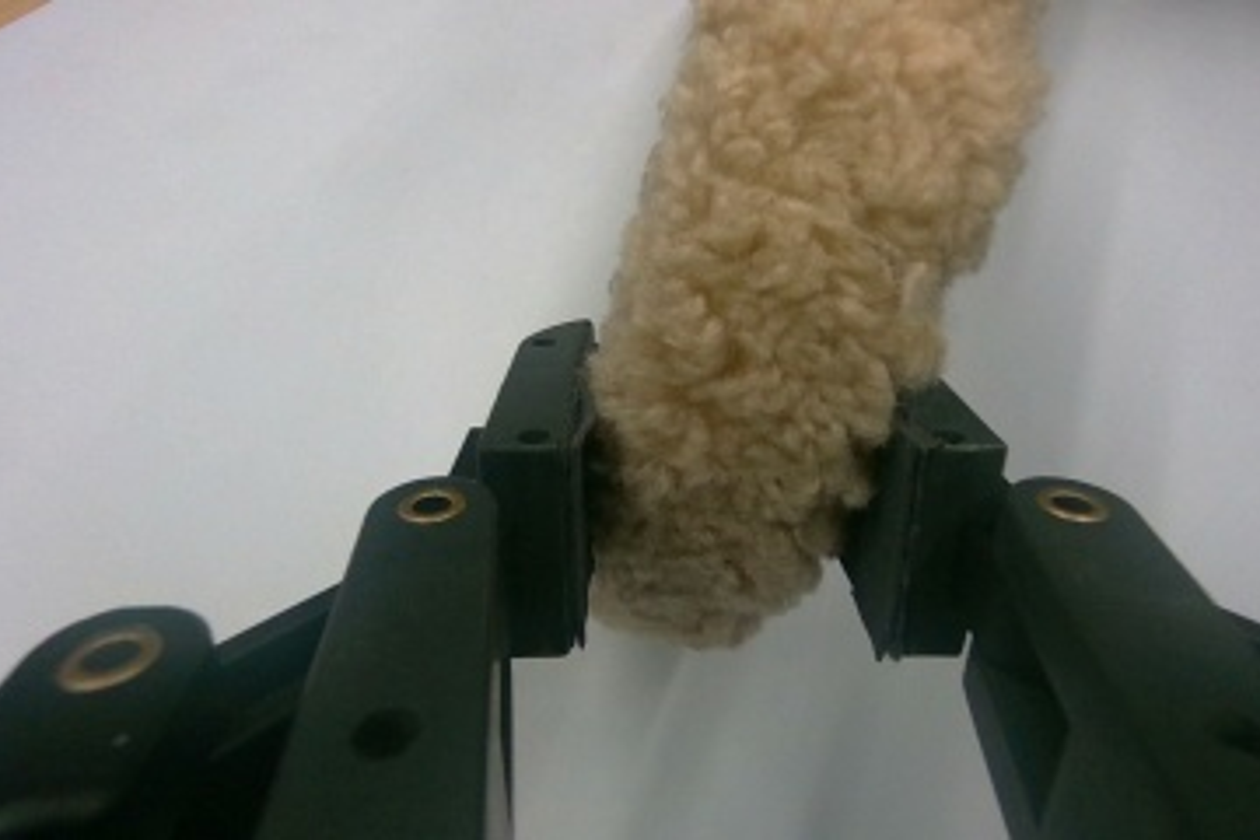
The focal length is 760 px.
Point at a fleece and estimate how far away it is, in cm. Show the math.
Position in the image: (810, 264)
Edges: (624, 249), (944, 351)
Apparent size = √((944 - 624)² + (351 - 249)²) = 336 px
True size ≈ 4.1 cm
Distance = focal length × true size / apparent size = 760 × 4.1 / 336 = 9.3 cm
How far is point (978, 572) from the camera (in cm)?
8.2
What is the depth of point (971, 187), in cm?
9.0
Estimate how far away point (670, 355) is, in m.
0.087
